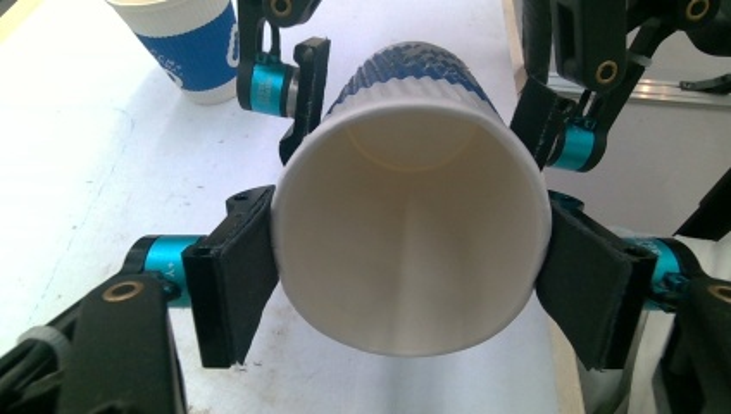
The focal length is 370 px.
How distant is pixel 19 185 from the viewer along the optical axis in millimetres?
280

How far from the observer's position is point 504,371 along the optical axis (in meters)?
0.187

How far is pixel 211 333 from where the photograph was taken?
0.239ft

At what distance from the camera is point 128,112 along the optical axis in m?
0.312

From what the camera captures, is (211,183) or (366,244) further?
(211,183)

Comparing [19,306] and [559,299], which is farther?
[19,306]

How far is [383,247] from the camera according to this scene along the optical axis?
0.127 m

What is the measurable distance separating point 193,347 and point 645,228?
1111mm

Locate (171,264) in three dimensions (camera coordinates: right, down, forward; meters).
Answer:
(-0.041, 0.013, 0.080)

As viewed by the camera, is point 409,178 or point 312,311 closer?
point 312,311

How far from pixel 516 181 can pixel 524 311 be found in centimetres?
13.8

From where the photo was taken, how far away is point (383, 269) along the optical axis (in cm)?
11.9

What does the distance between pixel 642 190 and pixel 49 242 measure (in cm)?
123.2

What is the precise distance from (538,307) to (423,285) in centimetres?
12.1

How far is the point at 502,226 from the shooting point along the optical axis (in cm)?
10.0

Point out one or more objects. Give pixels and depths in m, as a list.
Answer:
- single cup [185,42]: 0.250 m

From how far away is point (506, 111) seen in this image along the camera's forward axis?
282 millimetres

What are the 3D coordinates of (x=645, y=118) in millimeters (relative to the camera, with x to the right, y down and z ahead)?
(855, -264, 1123)
